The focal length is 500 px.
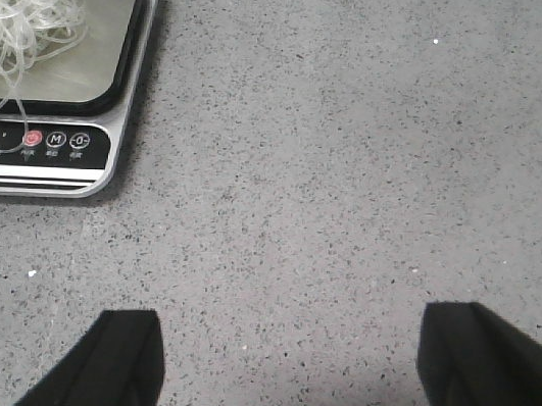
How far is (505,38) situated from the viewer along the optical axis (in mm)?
402

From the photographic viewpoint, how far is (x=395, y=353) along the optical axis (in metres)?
0.272

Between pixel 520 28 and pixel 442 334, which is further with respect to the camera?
pixel 520 28

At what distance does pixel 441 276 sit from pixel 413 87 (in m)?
0.152

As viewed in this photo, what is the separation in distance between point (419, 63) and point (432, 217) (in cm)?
13.6

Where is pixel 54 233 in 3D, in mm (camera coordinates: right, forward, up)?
(-131, 310, -18)

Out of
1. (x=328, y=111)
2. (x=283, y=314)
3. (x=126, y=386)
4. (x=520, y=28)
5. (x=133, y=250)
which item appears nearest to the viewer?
(x=126, y=386)

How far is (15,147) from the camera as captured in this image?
316 millimetres

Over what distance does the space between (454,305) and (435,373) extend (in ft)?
0.047

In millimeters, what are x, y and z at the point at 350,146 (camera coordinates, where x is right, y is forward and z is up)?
(55, 345, 39)

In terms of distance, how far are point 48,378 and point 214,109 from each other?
295 mm

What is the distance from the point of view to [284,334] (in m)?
0.278

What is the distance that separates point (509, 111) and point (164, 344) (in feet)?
0.931

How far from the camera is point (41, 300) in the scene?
0.288 m

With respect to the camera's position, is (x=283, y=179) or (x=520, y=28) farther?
(x=520, y=28)

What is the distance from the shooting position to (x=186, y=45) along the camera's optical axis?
39.5 cm

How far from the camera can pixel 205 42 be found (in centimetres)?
39.7

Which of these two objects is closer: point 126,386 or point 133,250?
point 126,386

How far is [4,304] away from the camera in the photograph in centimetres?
28.6

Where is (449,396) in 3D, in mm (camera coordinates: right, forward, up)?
(33, 92, -35)

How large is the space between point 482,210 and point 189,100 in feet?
0.702

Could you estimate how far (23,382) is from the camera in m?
0.265

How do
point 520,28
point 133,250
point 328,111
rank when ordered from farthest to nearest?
point 520,28 > point 328,111 > point 133,250
